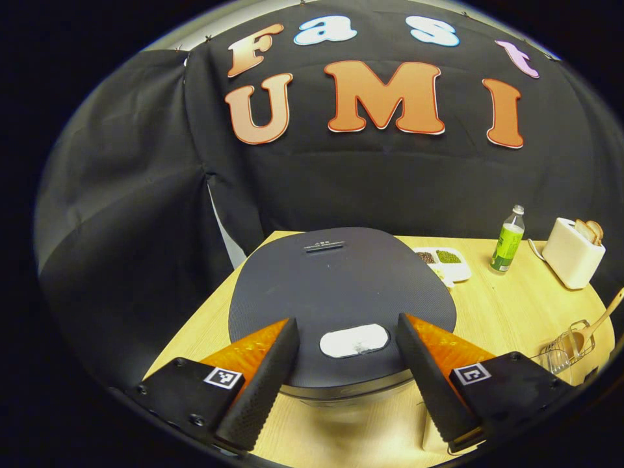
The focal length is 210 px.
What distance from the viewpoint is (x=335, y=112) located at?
0.546 m

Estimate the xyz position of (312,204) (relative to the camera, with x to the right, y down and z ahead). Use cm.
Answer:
(0.2, -12.8, 78.7)

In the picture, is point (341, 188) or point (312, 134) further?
point (341, 188)

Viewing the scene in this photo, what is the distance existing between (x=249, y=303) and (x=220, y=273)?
3.200 feet

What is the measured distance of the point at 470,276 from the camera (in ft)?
1.262

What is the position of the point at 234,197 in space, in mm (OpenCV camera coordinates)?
(-391, -203, 982)

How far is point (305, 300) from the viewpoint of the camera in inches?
7.34

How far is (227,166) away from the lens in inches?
34.80

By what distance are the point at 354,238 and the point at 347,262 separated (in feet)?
0.183

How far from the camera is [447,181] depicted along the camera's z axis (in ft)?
1.765

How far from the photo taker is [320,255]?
0.251m

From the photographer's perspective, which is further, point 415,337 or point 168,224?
point 168,224

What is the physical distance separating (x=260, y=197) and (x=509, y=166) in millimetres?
1022

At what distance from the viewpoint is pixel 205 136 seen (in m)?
0.776

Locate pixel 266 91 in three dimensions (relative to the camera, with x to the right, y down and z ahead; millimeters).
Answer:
(-191, -581, 575)

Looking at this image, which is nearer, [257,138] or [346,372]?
[346,372]

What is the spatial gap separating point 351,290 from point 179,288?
89.8 cm

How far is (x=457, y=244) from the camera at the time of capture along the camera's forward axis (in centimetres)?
54.8

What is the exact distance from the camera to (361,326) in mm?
148

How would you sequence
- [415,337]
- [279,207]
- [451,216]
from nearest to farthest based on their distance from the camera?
[415,337] → [451,216] → [279,207]

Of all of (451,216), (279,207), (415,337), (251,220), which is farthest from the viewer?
(251,220)

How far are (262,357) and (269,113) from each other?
2.597 ft

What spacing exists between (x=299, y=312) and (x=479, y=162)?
0.694 m
